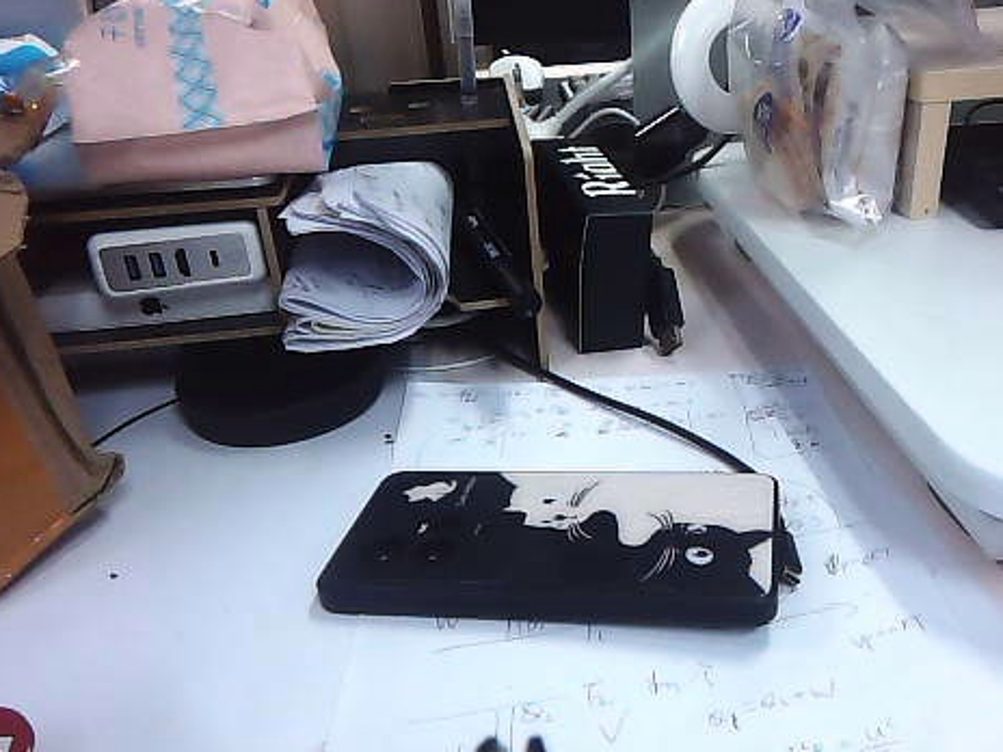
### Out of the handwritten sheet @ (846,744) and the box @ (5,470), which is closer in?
the handwritten sheet

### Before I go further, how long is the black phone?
16.8 cm

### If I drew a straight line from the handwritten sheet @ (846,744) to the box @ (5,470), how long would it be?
31.7 cm

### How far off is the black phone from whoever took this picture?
37.2 cm

